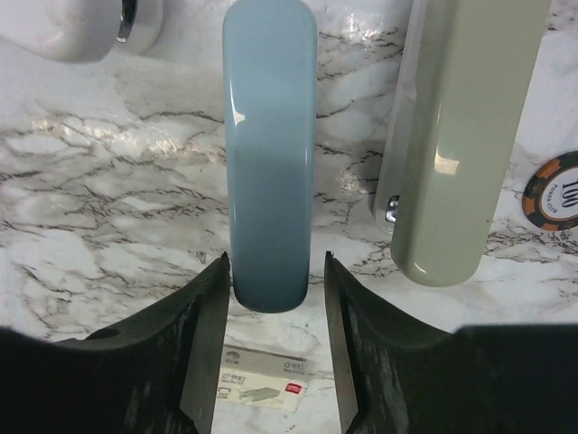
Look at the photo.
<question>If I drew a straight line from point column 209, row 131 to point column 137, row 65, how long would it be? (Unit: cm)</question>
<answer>3.6 cm</answer>
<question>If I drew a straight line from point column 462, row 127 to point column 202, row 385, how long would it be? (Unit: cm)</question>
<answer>10.7 cm</answer>
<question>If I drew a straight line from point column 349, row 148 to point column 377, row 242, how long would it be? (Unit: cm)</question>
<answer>5.2 cm</answer>
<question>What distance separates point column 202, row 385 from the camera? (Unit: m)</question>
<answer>0.102 m</answer>
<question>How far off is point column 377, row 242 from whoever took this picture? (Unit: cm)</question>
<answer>17.7 cm</answer>
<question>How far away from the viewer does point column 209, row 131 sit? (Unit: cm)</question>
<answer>14.8 cm</answer>
